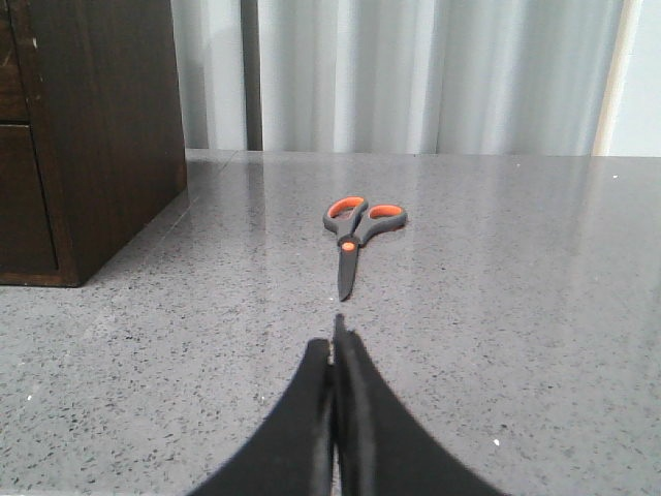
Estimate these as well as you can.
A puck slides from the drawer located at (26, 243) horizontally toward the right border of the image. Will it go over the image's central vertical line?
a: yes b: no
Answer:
a
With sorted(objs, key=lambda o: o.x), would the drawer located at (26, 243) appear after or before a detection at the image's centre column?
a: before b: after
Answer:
a
